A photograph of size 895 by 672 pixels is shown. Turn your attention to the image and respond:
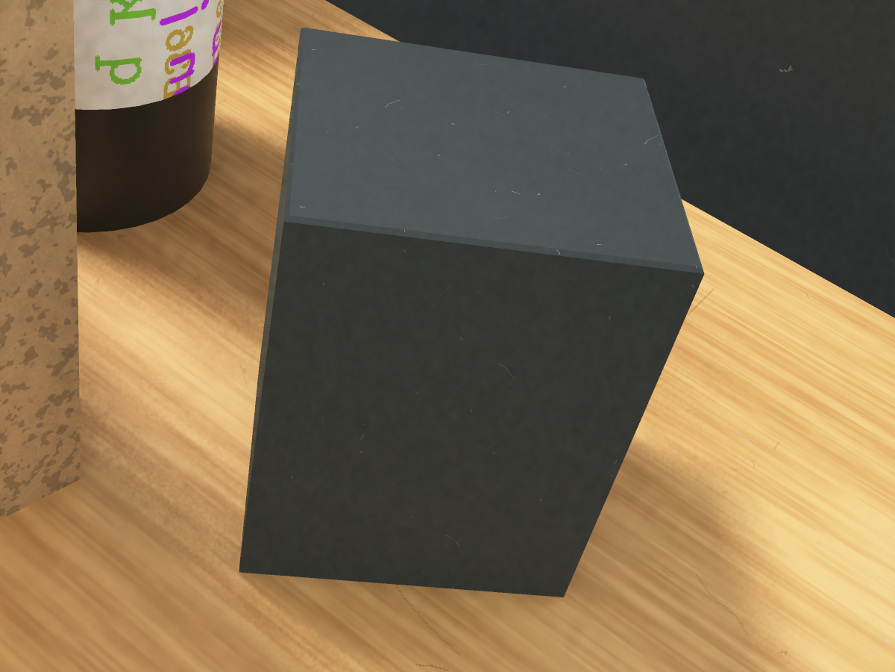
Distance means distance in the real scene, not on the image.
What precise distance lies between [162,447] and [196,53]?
107mm

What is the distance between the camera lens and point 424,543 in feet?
0.849

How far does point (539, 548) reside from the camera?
0.262 m

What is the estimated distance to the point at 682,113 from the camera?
0.464 metres

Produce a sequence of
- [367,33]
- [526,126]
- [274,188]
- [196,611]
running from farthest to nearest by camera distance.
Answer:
1. [367,33]
2. [274,188]
3. [196,611]
4. [526,126]

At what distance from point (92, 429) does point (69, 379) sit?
1.46 inches

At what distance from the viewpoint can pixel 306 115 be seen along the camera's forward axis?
221mm

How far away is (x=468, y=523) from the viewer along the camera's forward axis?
0.255 m

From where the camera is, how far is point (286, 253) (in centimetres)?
20.3

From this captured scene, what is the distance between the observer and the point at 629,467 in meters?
0.309

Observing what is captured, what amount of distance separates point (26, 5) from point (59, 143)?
2.8cm

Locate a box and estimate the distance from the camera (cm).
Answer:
[458,316], 21.5 cm

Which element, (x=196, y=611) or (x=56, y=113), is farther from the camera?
(x=196, y=611)

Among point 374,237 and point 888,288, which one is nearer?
point 374,237

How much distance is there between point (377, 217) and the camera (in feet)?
0.666

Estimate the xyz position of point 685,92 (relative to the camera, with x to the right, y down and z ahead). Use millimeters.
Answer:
(90, -92, 458)

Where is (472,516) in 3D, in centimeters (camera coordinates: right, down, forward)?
(0.5, 3.8, 25.3)

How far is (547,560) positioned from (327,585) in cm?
4.8
